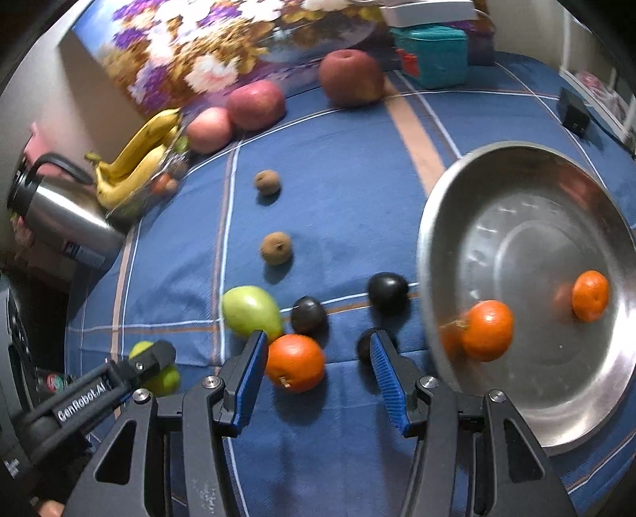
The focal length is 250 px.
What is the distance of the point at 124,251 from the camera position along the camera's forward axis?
1.049ft

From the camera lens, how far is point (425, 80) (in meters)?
0.208

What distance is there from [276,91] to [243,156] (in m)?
0.097

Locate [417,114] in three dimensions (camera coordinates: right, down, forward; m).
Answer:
(0.109, -0.171, 0.205)

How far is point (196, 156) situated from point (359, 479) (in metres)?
0.438

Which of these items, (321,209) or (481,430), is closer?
(481,430)

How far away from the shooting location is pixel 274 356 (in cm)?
14.3

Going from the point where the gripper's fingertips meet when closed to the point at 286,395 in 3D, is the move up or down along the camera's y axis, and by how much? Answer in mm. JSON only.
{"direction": "down", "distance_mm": 54}

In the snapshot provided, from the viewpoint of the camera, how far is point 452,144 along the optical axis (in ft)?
0.595

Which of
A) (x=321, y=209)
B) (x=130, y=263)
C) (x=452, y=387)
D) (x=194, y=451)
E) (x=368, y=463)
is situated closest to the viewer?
(x=194, y=451)

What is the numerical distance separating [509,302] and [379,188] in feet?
0.453

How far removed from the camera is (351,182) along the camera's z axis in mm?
203

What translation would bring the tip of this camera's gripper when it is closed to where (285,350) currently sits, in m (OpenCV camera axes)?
(-0.020, 0.010, 0.013)

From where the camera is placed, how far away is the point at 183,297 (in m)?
0.230

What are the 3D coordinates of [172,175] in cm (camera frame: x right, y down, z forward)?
(-21.0, -14.2, 28.9)

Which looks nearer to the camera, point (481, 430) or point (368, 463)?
point (481, 430)

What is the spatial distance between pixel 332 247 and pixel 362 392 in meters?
0.110

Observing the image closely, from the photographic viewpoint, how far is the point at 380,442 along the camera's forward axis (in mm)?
132

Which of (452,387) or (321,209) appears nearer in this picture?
(452,387)

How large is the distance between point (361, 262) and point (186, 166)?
30.3cm

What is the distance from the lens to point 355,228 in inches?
7.40

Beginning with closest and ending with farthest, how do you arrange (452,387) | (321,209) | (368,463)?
(452,387), (368,463), (321,209)

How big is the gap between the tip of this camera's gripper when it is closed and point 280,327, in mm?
44

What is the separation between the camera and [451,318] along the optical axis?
13.6cm

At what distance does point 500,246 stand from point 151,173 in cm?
40.6

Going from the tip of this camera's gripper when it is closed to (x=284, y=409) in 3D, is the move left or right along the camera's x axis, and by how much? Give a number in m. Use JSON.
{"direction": "left", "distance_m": 0.025}

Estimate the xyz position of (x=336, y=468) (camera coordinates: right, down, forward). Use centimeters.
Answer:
(1.4, 13.9, 13.3)
